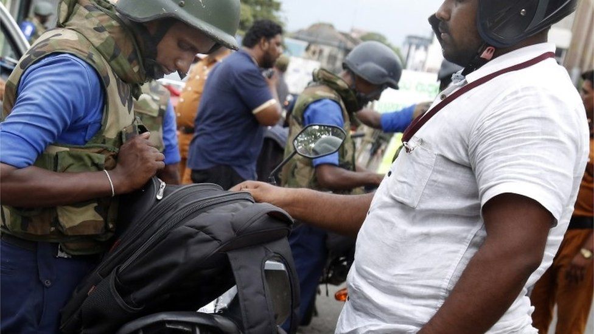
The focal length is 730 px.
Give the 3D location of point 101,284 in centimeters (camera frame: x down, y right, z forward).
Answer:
(33, -56, 209)

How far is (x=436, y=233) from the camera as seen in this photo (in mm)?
1812

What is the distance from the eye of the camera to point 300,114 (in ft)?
15.0

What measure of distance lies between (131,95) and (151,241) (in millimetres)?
617

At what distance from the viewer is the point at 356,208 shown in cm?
251

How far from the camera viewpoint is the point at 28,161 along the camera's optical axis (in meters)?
2.02

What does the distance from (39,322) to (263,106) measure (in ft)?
11.3

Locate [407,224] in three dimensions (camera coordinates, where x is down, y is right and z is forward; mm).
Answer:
(145, 280, 1864)

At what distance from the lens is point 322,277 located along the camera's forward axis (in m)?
4.89

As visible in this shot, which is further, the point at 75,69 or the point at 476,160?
the point at 75,69

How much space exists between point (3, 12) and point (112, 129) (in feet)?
13.6

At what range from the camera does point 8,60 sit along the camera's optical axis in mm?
5734

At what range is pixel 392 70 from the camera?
4867 mm

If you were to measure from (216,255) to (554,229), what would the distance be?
2.91 feet

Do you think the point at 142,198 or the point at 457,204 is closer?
the point at 457,204

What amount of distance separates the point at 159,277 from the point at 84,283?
13.6 inches

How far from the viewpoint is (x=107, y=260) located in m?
2.15

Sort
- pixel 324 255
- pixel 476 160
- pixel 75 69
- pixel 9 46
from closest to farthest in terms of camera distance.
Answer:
pixel 476 160
pixel 75 69
pixel 324 255
pixel 9 46

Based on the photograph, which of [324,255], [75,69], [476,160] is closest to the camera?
[476,160]

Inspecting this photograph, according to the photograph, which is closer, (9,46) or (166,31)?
(166,31)

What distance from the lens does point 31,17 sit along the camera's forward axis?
43.6ft

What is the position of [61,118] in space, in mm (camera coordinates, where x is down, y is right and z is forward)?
(-136, -666, 2080)

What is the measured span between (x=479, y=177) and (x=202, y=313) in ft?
2.84
